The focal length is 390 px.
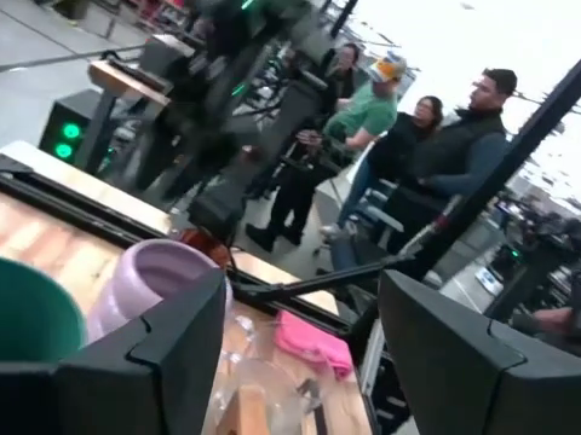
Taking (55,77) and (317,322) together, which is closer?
(317,322)

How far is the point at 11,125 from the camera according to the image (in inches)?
92.76

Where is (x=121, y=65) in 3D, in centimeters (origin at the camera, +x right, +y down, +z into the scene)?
(-73.0, -65.6, 165.7)

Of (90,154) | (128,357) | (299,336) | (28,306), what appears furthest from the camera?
(90,154)

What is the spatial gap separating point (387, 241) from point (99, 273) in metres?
2.17

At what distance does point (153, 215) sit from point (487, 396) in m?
0.79

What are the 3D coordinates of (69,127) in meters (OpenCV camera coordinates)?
(-1.092, -0.446, 1.881)

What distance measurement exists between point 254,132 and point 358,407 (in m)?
0.50

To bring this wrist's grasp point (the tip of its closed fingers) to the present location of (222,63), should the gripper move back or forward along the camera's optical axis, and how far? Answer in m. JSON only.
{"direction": "forward", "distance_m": 0.276}

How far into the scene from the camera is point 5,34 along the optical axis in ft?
11.39

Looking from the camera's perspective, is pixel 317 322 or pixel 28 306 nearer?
pixel 28 306

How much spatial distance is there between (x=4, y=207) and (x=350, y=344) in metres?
0.65

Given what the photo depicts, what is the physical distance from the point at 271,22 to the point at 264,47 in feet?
0.08

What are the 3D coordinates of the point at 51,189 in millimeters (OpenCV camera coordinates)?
(-412, -49, 654)

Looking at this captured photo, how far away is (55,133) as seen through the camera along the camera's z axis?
1.91 metres

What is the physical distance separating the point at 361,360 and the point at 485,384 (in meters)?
0.76

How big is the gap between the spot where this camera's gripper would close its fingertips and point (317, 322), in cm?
71.4

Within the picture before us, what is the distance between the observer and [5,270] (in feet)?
0.56

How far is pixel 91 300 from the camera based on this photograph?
0.53 metres

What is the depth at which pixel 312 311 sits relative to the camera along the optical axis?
2.627ft

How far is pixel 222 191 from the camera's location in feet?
2.19

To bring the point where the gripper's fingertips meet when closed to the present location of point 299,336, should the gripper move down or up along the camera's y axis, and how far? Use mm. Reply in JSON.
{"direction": "down", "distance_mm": 187}

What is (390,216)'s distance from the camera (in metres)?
2.52

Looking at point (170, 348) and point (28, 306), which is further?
point (28, 306)

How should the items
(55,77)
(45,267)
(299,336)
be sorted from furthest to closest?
(55,77) → (299,336) → (45,267)

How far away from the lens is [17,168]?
0.64 metres

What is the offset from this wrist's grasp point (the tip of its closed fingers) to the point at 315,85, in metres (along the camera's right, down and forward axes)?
(0.021, -0.163, 0.317)
